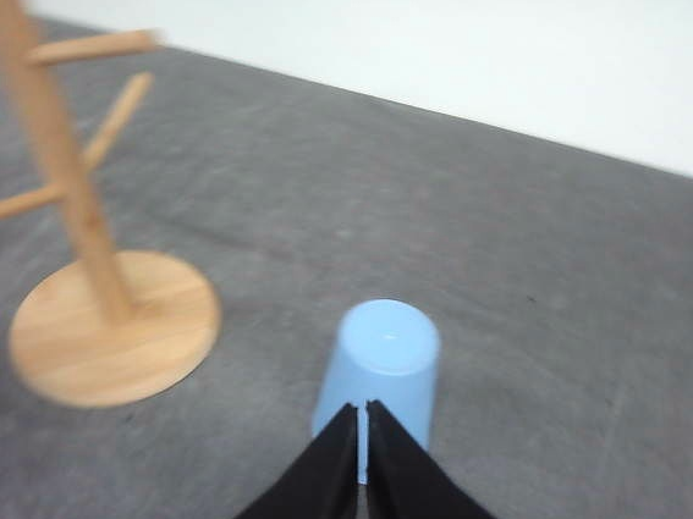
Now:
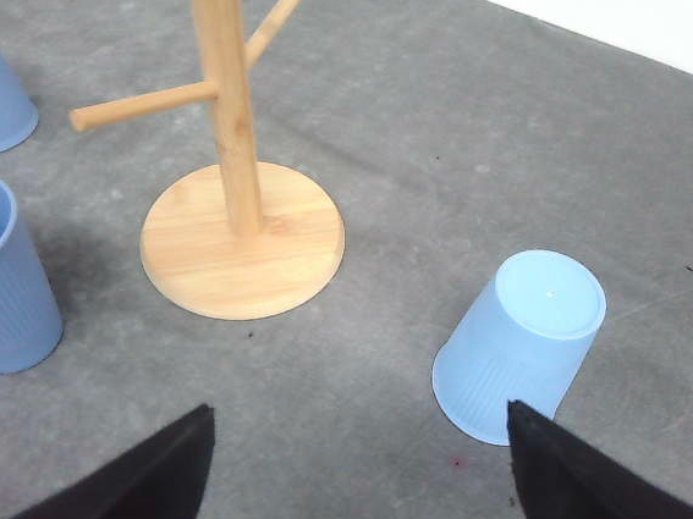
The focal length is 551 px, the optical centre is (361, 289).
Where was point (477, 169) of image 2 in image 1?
[339, 234]
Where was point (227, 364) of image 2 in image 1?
[106, 452]
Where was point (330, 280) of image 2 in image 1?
[208, 353]
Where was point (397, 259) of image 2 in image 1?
[271, 325]
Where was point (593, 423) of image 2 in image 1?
[461, 447]
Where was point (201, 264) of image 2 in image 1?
[72, 357]
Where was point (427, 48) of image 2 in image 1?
[285, 132]
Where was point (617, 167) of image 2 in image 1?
[461, 219]
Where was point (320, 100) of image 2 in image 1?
[187, 188]
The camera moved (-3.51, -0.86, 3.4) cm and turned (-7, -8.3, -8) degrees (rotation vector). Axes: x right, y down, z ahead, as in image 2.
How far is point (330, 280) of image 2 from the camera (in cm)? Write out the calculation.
Same point in image 1: (208, 353)
Lens distortion: small
Without the rotation = (208, 353) rotated by (7, 8.3, 8) degrees = (289, 269)
Shift in x = 289 - 330 = -41 px
Pixels from centre = 289 - 361 = -72 px
Depth = (focal length * move right - pixels from centre * move ahead) / shift = (551 * (-3.51) - (-72) * 3.4) / (-41) = (-1934.01 - (-244.8)) / (-41) = -1689.21 / (-41) = 41.2 cm
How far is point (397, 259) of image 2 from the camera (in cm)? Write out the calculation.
Same point in image 1: (271, 325)
Lens distortion: small
Without the rotation = (271, 325) rotated by (7, 8.3, 8) degrees = (352, 250)
Shift in x = 352 - 397 = -45 px
Pixels from centre = 352 - 361 = -9 px
Depth = (focal length * move right - pixels from centre * move ahead) / shift = (551 * (-3.51) - (-9) * 3.4) / (-45) = (-1934.01 - (-30.6)) / (-45) = -1903.41 / (-45) = 42.3 cm
